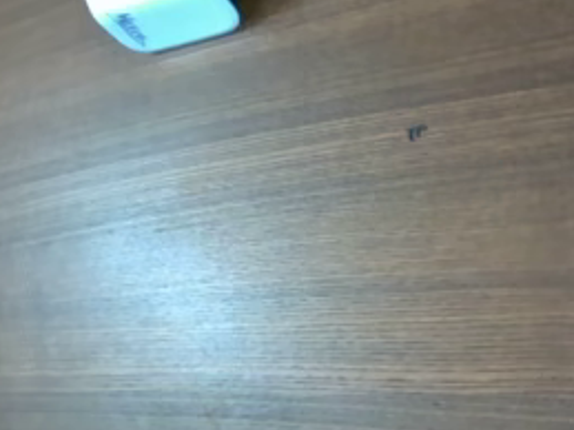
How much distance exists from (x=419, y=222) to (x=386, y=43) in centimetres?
10.6

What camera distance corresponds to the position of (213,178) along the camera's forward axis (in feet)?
1.470

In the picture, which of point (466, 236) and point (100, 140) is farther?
point (100, 140)

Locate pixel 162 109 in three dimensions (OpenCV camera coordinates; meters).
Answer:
(-0.083, -0.070, 0.475)

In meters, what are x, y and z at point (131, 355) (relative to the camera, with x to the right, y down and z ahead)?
(-0.099, 0.090, 0.453)

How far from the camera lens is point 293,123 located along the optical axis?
16.93 inches

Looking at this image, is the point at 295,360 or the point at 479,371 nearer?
the point at 479,371

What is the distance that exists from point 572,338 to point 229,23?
0.267 m

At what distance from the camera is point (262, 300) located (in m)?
0.419

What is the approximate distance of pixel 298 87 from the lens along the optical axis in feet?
1.419

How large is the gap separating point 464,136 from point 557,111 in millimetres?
46

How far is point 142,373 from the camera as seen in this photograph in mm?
447

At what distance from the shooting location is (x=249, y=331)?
0.420m

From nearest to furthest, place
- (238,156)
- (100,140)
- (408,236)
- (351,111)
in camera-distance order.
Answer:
(408,236) < (351,111) < (238,156) < (100,140)

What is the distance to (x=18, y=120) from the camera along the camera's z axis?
1.752 feet

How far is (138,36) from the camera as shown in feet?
1.509

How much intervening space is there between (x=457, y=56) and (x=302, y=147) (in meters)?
0.099

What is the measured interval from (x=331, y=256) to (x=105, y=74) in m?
0.219

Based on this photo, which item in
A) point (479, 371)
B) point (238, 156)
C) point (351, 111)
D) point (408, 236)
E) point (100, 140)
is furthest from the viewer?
point (100, 140)

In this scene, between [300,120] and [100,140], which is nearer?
[300,120]

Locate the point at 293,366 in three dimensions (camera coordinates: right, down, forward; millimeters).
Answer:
(3, 84, 404)

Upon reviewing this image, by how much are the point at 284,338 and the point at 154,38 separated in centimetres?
21.1

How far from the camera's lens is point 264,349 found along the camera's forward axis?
41.3 cm
